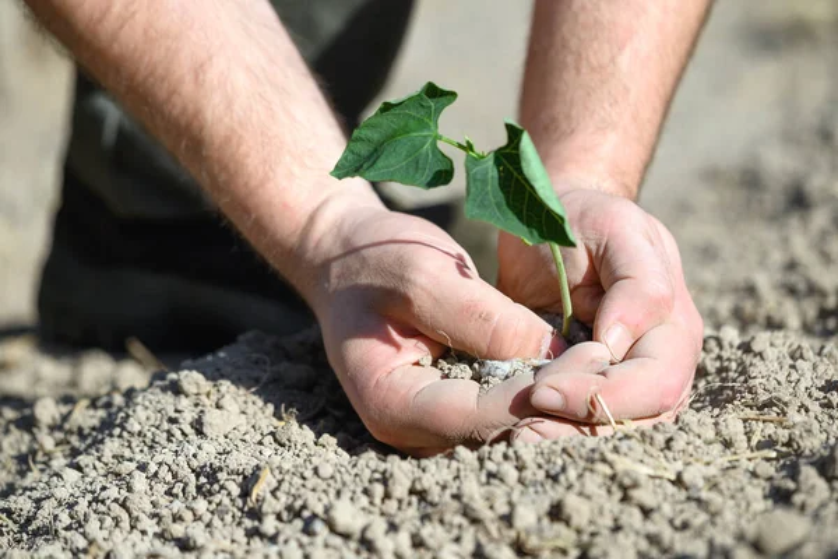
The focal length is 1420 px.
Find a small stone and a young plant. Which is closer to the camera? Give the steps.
Small stone: at (781, 531), depth ≈ 54.7 cm
Young plant: at (488, 175), depth ≈ 62.8 cm
Comparison: 54.7 < 62.8
Closer: small stone
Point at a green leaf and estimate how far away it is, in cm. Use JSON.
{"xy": [401, 143], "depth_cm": 64.7}
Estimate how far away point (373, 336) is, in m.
0.681
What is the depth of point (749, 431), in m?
0.653
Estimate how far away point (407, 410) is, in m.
0.650
